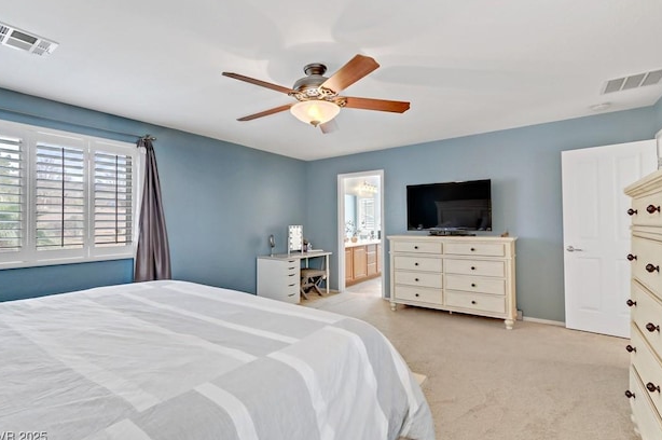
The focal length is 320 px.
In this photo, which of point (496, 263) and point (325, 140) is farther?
point (325, 140)

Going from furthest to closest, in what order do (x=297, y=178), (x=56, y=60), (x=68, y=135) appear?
(x=297, y=178) → (x=68, y=135) → (x=56, y=60)

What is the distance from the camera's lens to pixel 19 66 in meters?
2.34

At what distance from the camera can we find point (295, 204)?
5719 mm

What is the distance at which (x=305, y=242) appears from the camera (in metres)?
5.62

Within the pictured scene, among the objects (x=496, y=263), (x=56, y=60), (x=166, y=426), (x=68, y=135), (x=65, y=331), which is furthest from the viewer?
(x=496, y=263)

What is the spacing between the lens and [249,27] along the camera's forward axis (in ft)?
6.20

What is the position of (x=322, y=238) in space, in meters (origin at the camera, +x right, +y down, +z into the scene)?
(-0.15, 0.34, 5.78)

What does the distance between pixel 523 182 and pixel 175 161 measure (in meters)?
4.29

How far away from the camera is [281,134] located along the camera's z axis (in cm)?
415

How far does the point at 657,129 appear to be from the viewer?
124 inches

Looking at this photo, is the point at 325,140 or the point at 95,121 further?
the point at 325,140

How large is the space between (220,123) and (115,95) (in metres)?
1.06

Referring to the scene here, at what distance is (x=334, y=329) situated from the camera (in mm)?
1460

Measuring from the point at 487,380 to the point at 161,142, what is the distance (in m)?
4.07

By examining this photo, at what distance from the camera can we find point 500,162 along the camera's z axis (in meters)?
4.09

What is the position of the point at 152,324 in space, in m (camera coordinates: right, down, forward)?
(-0.89, 0.52, 1.59)

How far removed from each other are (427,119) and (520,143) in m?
1.32

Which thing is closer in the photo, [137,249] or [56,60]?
[56,60]

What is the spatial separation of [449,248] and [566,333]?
1465 mm

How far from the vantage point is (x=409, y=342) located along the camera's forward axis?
10.5 ft

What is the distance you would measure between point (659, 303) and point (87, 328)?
259 cm

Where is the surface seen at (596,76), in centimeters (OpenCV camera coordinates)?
(212, -115, 255)
